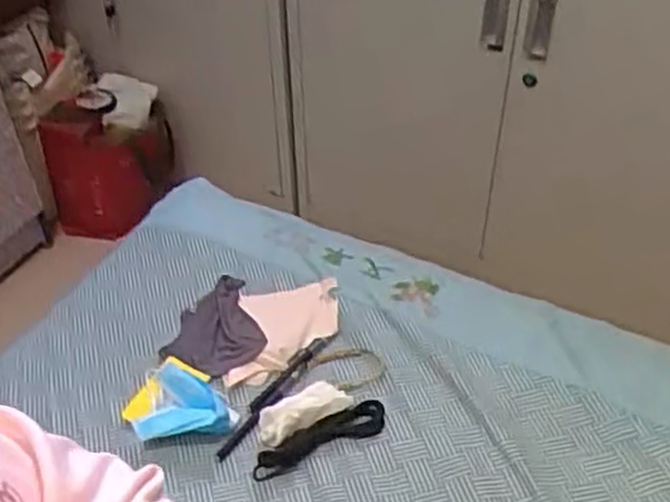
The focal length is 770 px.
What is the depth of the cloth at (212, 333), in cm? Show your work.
Edge pixels: (159, 357), (244, 281)
Physical size ≈ 12.8 cm
Size in pixels = √((244 − 159)² + (357 − 281)²) = 114 px
Distance from the camera = focal length × physical size / size in pixels = 770 × 12.8 / 114 = 86.5 cm
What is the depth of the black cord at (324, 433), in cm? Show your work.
Edge pixels: (253, 468), (385, 413)
Physical size ≈ 14.1 cm
Size in pixels = √((385 − 253)² + (468 − 413)²) = 143 px
Distance from the camera = focal length × physical size / size in pixels = 770 × 14.1 / 143 = 75.9 cm
